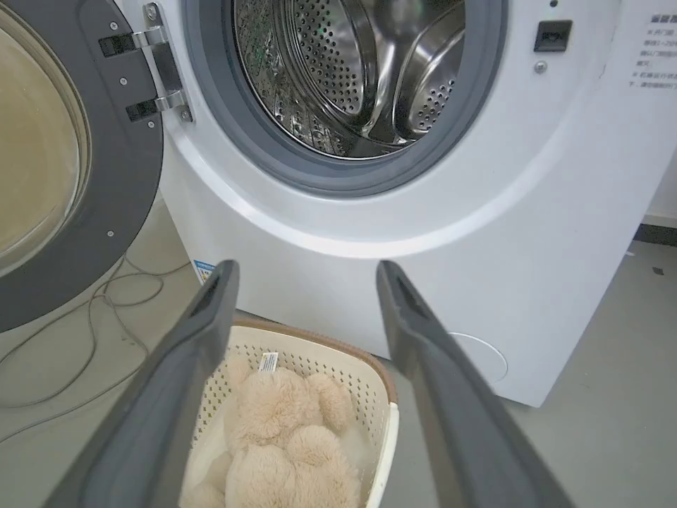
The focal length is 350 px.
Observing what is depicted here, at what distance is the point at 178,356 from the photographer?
7.2 centimetres

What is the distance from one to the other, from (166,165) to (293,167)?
0.214 metres

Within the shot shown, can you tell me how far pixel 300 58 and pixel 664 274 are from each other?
85.4 centimetres

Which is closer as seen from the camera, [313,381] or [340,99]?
[313,381]

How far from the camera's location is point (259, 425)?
410mm

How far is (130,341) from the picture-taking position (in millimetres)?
678

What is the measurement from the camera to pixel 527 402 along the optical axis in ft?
1.645

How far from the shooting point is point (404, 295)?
0.096 metres

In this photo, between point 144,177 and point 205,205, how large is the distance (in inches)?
4.10

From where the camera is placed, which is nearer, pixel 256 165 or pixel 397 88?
pixel 256 165

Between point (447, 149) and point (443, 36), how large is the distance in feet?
1.232

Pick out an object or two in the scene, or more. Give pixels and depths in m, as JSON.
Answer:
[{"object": "plush toy", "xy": [274, 431], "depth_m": 0.407}, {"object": "hinge", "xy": [161, 70], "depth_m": 0.407}]

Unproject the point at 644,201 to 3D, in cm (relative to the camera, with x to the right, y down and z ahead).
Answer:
(24.6, -4.2, 29.6)

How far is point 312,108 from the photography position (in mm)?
774

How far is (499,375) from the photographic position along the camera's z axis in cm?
48.7

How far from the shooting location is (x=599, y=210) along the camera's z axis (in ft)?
1.027

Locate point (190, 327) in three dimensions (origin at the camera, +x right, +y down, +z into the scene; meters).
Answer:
(-0.035, 0.017, 0.080)

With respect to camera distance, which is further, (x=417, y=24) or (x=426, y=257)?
(x=417, y=24)
